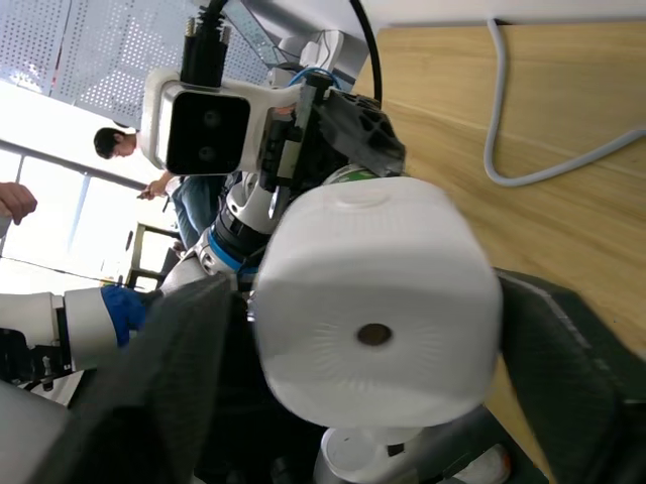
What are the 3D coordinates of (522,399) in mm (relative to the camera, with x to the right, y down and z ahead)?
(42, 32, 81)

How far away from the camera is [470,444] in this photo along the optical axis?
0.467 meters

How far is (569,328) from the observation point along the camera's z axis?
67 millimetres

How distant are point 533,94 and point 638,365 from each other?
357 mm

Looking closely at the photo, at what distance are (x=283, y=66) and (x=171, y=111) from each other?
0.420ft

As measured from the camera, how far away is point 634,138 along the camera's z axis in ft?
0.874

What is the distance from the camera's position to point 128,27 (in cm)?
122.8

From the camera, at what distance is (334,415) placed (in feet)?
0.342

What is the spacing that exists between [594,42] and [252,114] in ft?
0.966

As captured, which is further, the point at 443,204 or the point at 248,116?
the point at 248,116

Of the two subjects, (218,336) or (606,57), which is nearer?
(218,336)

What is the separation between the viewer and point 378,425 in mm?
105

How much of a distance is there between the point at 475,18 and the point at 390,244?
46.6 cm

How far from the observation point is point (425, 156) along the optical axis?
457 mm

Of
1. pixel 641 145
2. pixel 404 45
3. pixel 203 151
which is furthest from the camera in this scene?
pixel 404 45

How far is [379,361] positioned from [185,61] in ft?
0.576

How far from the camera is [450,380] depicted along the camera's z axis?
0.315ft

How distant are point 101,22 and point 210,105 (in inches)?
53.05

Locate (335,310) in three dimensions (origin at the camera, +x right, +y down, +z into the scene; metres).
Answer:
(0.003, 0.015, 0.089)

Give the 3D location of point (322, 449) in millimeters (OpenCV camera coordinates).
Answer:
(1, 225, 432)

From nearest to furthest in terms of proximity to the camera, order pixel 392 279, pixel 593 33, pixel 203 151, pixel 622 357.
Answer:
pixel 622 357
pixel 392 279
pixel 203 151
pixel 593 33

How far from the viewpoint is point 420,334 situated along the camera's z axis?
91mm
